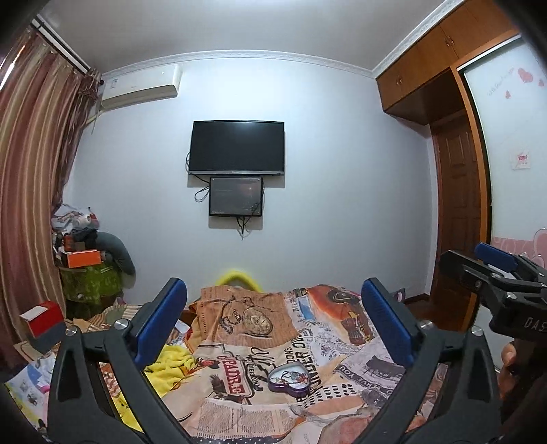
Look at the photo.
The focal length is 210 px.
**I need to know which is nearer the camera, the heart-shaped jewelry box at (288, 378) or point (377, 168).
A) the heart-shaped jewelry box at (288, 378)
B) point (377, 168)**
A

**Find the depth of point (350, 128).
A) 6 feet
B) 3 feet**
A

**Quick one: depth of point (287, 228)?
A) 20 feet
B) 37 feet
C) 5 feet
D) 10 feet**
C

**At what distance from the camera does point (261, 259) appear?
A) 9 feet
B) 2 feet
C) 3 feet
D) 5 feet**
D

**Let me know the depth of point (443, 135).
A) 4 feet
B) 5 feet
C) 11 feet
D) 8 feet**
B

